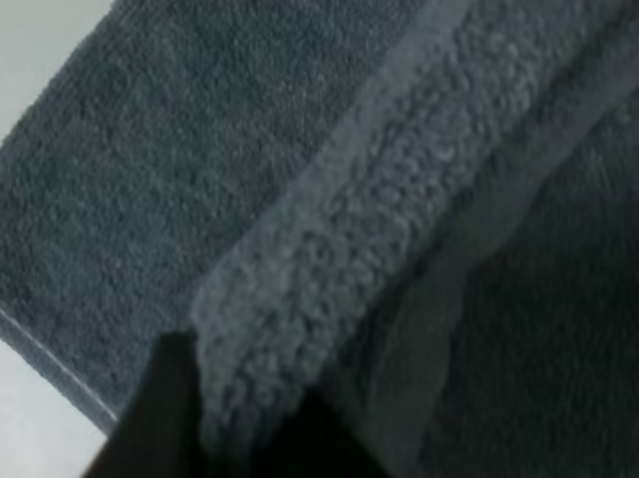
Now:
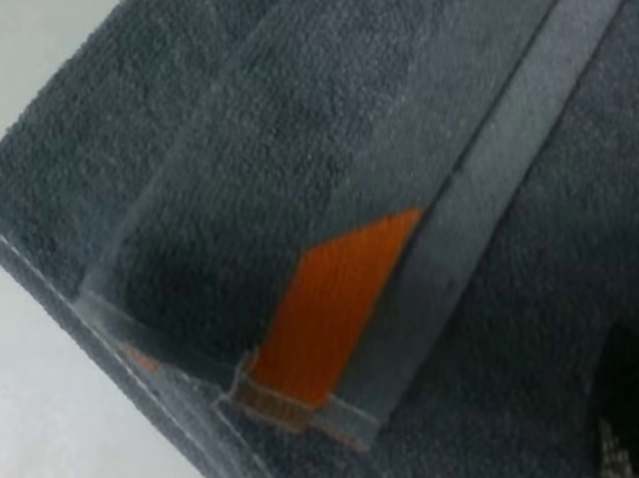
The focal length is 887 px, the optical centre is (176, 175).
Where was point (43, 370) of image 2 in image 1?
[2, 390]
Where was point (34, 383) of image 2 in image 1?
out of view
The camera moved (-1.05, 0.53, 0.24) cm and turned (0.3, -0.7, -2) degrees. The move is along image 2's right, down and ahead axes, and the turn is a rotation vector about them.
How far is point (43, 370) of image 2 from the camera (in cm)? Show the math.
In image 1: (2, 390)
Lens distortion: small
With the camera's turn undone = (2, 390) rotated by (-0.3, 0.7, 2) degrees = (6, 388)
Shift in x = 6 - 43 = -37 px
Pixels from centre = 6 - 176 = -170 px
Depth = (focal length * move right - pixels from centre * move ahead) / shift = (887 * (-1.05) - (-170) * 0.24) / (-37) = (-931.35 - (-40.8)) / (-37) = -890.55 / (-37) = 24.1 cm
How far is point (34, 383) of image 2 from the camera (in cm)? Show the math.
In image 1: out of view, so can't triangulate
Depth by eye ≈ 23.8 cm
